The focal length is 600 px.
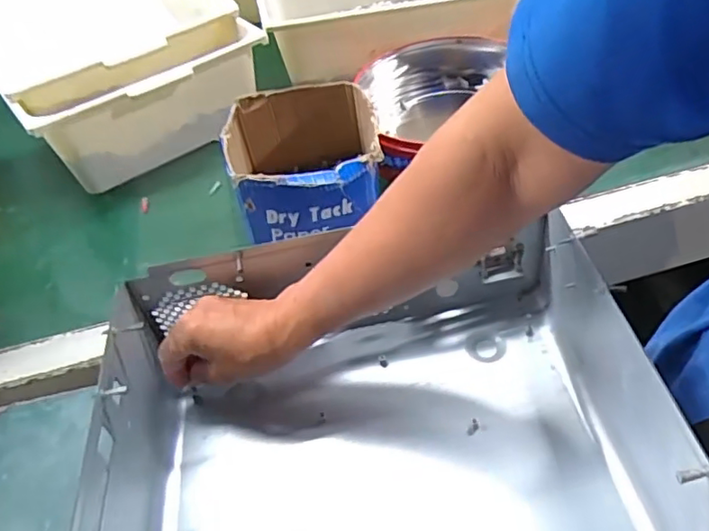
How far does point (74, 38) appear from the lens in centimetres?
92.6

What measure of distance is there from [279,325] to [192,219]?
1.050 feet

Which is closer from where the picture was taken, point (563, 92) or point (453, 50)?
point (563, 92)

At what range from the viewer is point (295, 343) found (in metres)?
0.411

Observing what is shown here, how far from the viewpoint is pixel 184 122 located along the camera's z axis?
0.733 meters

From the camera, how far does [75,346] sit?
0.555 m

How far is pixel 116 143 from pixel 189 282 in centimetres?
31.2

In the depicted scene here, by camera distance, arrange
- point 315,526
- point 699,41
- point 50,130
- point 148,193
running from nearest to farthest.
point 699,41 → point 315,526 → point 50,130 → point 148,193

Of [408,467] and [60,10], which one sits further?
[60,10]

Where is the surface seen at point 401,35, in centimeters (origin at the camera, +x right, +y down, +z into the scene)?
(6.0, -29.2, 75.8)

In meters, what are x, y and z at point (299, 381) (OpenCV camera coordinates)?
(-0.045, 0.095, 0.495)

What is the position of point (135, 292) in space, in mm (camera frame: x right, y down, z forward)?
(-163, 20, 459)

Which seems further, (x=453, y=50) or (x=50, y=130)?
(x=453, y=50)

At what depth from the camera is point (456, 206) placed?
1.090 ft

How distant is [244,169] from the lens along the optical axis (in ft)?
2.137

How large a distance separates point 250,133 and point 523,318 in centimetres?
33.5

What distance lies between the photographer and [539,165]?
1.015ft

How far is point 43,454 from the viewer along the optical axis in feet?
1.589

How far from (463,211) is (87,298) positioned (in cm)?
42.4

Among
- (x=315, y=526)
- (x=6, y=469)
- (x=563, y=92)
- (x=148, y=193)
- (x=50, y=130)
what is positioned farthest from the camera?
(x=148, y=193)

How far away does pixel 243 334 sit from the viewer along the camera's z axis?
41.9 cm

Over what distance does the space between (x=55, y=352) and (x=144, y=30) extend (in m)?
0.575

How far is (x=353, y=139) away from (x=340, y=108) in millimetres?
38
